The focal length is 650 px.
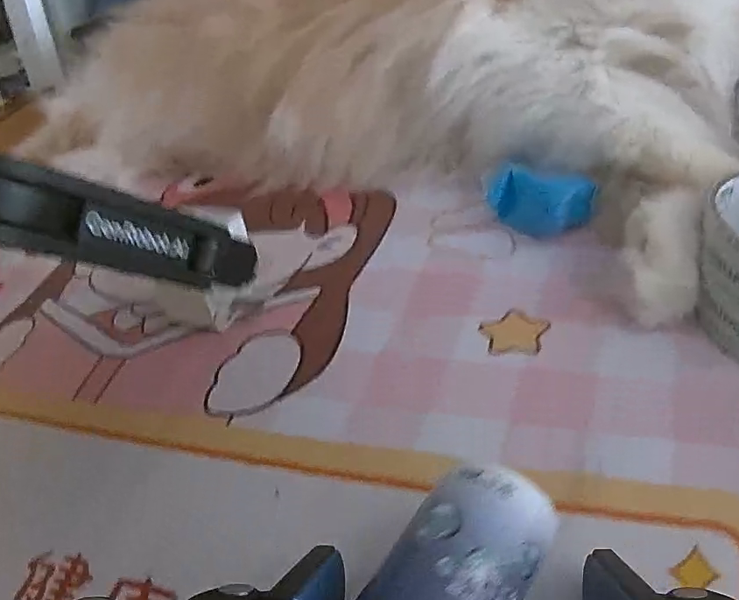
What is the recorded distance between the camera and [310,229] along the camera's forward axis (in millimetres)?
316

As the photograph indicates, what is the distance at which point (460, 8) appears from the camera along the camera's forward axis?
28.9 cm

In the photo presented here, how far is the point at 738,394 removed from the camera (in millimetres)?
186

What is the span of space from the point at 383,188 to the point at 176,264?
191 millimetres

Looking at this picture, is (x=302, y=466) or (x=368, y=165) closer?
(x=302, y=466)

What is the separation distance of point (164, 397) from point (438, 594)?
0.515 feet

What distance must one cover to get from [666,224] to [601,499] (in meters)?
0.105

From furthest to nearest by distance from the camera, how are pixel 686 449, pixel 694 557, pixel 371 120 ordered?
1. pixel 371 120
2. pixel 686 449
3. pixel 694 557

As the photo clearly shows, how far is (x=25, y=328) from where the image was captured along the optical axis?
0.303 metres

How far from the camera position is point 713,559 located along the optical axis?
0.470 ft

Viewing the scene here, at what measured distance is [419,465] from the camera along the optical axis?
189 mm

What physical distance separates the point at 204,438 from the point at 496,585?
0.431 ft

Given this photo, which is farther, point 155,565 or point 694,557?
point 155,565

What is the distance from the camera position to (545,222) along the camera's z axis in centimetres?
26.9

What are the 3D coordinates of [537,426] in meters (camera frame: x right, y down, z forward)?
(0.051, 0.038, 0.193)

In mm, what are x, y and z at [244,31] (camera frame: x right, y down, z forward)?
(-70, -146, 330)

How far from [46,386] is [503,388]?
0.192 meters

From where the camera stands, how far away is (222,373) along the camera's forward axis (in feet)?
0.791

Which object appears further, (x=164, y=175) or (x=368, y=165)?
(x=164, y=175)

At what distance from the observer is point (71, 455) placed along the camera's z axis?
0.730ft

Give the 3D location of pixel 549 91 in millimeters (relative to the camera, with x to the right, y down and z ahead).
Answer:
(77, -95, 276)

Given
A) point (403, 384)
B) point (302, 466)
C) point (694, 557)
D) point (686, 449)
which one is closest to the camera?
point (694, 557)

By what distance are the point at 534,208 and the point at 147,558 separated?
0.203 m
